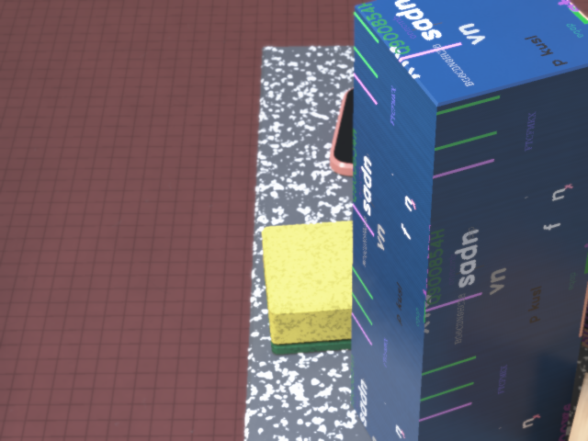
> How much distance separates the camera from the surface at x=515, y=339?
0.548 m from the camera.
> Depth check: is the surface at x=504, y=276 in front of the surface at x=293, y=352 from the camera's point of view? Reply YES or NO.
YES
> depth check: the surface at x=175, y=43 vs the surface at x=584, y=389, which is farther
The surface at x=175, y=43 is deeper.
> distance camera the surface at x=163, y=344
It's about 1.568 m away.
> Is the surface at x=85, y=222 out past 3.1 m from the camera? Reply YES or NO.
NO
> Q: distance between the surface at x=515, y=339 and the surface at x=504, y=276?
Looks like 0.038 m.
